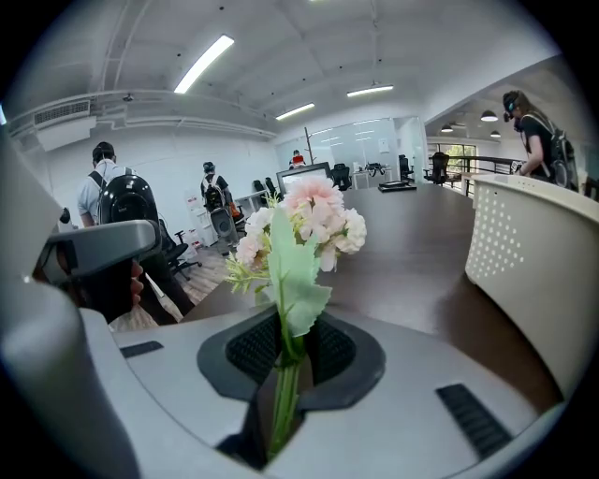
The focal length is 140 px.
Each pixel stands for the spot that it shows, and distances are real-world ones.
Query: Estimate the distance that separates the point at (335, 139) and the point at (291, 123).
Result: It comes to 5.8 feet.
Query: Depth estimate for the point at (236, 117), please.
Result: It's 10.7 feet away.
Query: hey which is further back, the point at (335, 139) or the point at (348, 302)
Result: Probably the point at (335, 139).
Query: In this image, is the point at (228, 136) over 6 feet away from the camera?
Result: Yes
